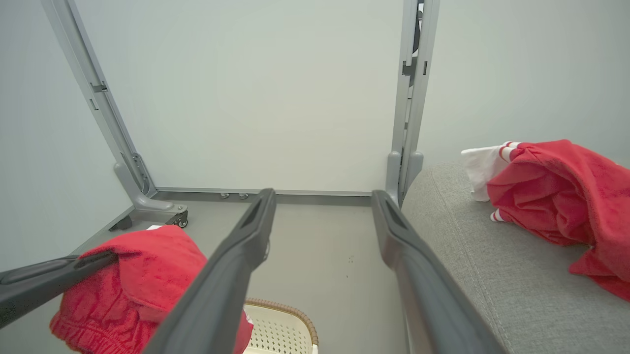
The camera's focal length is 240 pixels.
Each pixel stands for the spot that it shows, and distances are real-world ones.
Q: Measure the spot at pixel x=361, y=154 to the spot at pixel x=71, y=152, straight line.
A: roughly 86.8 centimetres
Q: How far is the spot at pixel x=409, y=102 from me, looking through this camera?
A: roughly 69.9 centimetres
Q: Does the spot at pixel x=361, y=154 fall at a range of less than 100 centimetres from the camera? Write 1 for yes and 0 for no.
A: 1
